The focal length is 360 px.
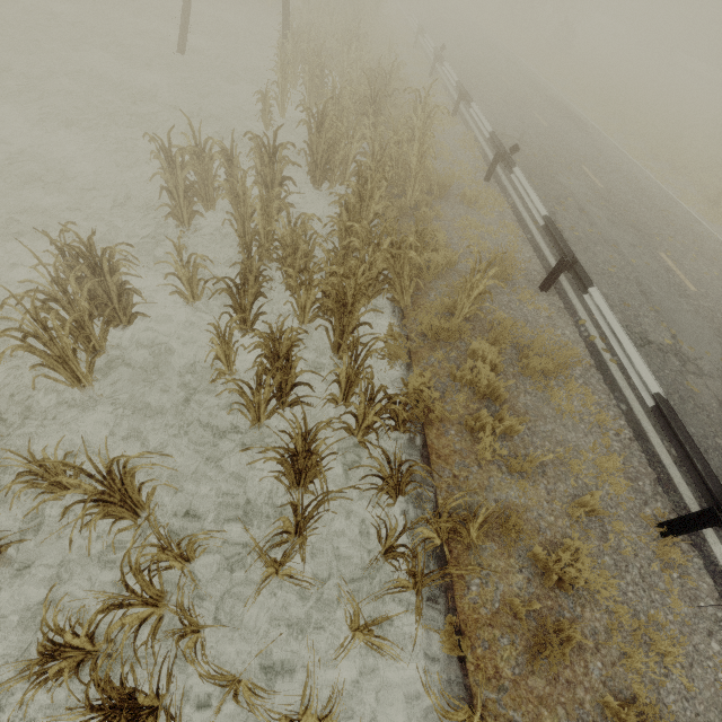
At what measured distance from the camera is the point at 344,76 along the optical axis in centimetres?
1280

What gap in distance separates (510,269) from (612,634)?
6107 mm

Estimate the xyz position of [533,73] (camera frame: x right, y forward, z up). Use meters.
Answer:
(10.21, 21.42, 17.04)

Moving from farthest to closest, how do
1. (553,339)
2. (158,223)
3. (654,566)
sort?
1. (158,223)
2. (553,339)
3. (654,566)

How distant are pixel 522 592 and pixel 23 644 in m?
5.26

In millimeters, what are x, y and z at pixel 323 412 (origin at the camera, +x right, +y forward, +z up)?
(-594, 5672, -806)

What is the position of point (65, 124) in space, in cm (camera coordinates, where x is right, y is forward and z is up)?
(-755, 923, 605)

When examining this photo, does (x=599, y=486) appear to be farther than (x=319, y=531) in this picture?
Yes

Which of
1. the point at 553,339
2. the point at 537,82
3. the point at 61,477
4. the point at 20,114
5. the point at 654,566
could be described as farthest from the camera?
the point at 537,82

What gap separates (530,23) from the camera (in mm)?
31875

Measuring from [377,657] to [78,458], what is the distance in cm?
436

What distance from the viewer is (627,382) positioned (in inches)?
257

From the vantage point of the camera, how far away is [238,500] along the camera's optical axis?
4688 millimetres

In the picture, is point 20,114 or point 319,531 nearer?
point 319,531

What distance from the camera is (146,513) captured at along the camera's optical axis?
431cm

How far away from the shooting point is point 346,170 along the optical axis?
941cm

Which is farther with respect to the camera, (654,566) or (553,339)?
(553,339)

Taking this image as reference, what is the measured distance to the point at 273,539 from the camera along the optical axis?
4492 millimetres

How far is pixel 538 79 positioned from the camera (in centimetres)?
2075

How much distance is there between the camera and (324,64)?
11.6 metres

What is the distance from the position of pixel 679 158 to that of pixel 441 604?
21371mm
